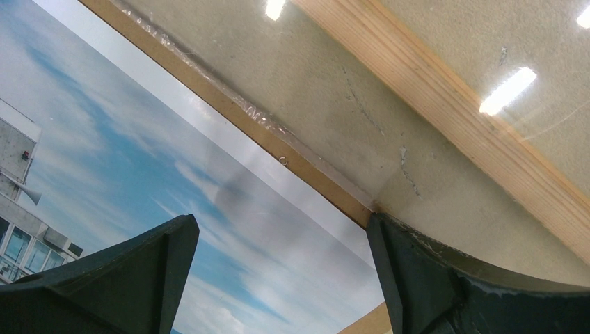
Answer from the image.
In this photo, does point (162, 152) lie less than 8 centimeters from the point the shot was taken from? No
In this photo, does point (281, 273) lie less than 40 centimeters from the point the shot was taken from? Yes
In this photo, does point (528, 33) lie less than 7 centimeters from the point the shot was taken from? No
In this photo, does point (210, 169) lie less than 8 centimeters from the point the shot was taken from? No
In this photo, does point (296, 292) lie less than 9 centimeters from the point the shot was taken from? No
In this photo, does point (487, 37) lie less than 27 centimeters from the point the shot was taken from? Yes
